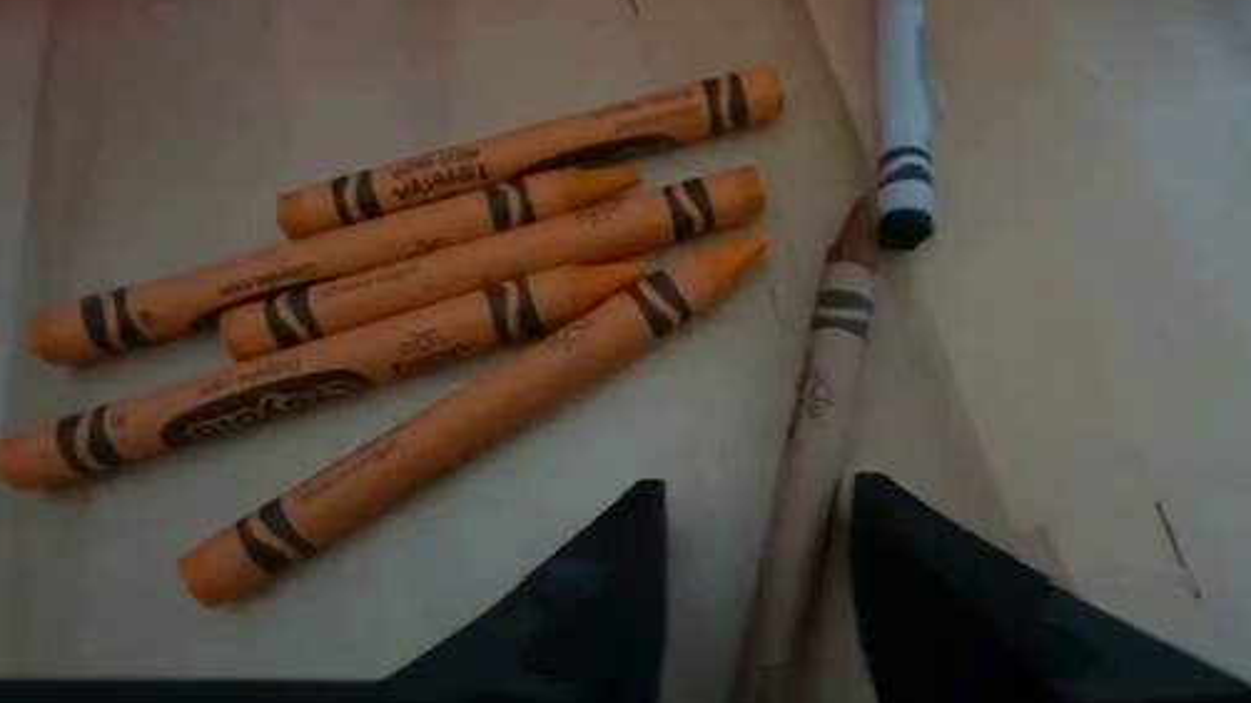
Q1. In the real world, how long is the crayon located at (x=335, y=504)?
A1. ~0.092 metres

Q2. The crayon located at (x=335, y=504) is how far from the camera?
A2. ~0.106 metres

